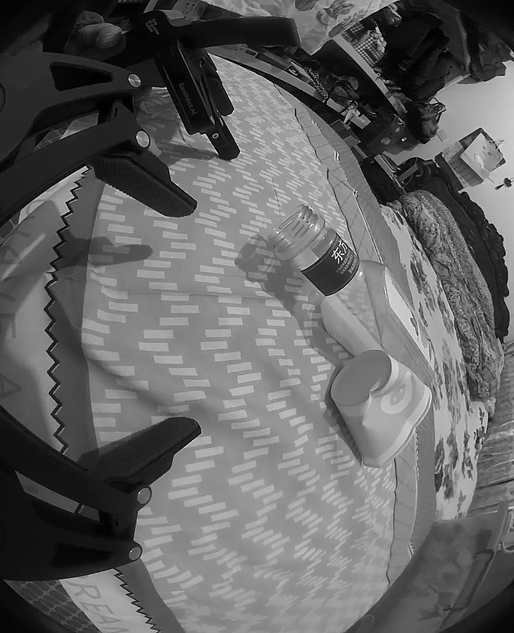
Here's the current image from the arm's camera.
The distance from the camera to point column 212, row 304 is 0.142 meters.
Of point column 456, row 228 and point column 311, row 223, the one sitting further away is point column 456, row 228.
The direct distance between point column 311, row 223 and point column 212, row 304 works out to 0.080 meters.
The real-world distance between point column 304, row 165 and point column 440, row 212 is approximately 1.699 meters.
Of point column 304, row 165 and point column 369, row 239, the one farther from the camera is point column 369, row 239.
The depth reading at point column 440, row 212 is 1.281 meters.
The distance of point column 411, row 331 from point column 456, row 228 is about 1.932 meters.
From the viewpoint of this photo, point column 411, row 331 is 0.164 meters away.
